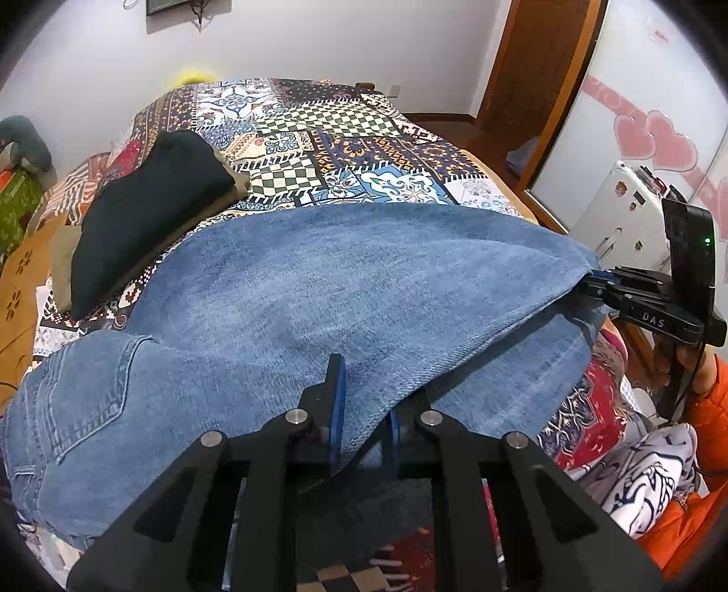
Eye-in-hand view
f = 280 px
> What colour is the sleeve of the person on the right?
The sleeve is bright orange.
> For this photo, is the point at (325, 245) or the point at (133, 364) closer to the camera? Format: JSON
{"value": "point at (133, 364)"}
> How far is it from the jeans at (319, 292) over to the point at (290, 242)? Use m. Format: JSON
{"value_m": 0.062}
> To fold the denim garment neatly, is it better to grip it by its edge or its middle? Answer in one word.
Edge
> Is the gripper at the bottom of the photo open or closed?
It is partly open, with a gap between its two jaws.
